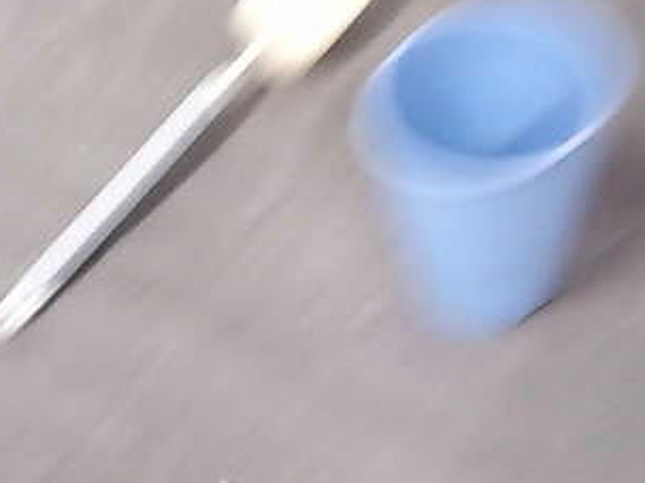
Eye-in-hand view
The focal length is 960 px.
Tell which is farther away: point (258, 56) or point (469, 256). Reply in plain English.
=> Of point (258, 56) and point (469, 256), the more distant from the viewpoint is point (258, 56).
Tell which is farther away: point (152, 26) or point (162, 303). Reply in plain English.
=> Of point (152, 26) and point (162, 303), the more distant from the viewpoint is point (152, 26).
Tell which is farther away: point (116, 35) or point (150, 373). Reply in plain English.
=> Of point (116, 35) and point (150, 373), the more distant from the viewpoint is point (116, 35).
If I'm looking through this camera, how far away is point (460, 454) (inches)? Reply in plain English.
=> From the look of it, point (460, 454) is 15.1 inches from the camera.
